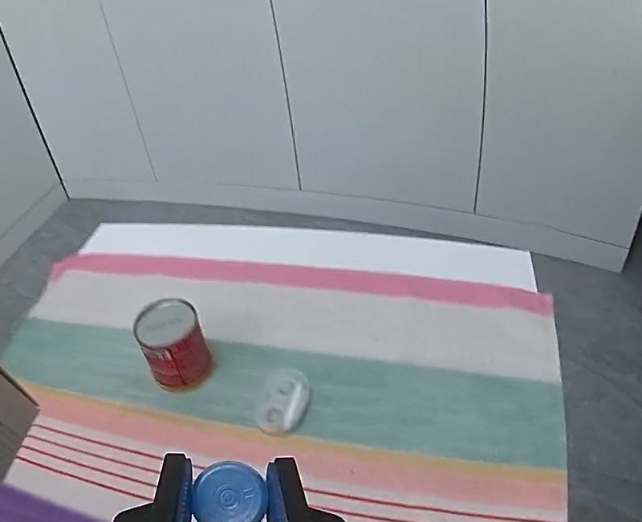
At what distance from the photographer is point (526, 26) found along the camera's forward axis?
902 mm

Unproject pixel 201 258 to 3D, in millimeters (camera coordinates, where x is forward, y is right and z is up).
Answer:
(552, -135, 4)

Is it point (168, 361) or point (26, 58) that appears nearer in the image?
point (168, 361)

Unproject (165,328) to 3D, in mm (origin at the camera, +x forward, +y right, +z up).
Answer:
(388, -127, -54)

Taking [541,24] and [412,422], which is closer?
[412,422]

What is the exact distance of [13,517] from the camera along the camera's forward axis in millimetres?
305

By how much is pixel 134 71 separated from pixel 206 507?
1.368 metres

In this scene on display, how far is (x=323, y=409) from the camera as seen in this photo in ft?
1.277

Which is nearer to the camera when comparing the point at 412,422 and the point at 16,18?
the point at 412,422

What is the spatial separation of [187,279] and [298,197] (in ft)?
2.899

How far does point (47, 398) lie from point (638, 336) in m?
1.210

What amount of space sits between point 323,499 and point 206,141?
46.34 inches

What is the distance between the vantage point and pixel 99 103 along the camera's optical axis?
1340mm

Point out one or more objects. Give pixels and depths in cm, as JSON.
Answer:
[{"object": "striped cloth", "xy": [381, 401], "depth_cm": 39.2}, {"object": "blue-capped tube", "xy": [229, 501], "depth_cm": 10.4}]

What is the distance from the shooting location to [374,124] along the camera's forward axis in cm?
117.4

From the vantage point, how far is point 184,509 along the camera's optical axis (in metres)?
0.088

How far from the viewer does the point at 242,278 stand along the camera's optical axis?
520 mm

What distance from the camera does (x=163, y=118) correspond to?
132.2 centimetres
